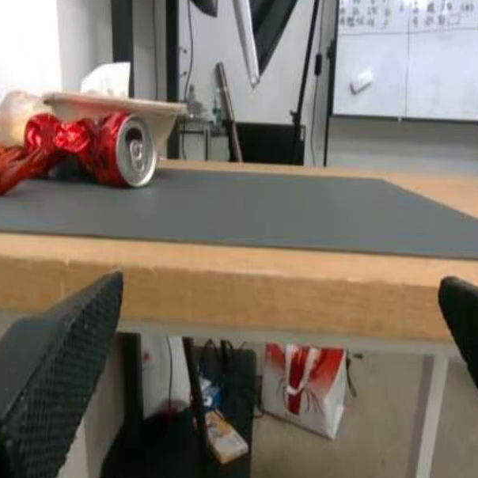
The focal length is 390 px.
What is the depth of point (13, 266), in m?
0.18
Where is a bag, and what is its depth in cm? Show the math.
Position in the image: (305, 378)
Opposite edges: (261, 386), (344, 394)
Span in the image = √((344 - 261)² + (394 - 386)²) = 83 px
Real span ≈ 31.0 cm
Depth = focal length × real span / span in the image = 390 × 31.0 / 83 = 145.7 cm
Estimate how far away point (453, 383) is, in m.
1.72
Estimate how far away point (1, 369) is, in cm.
7.4
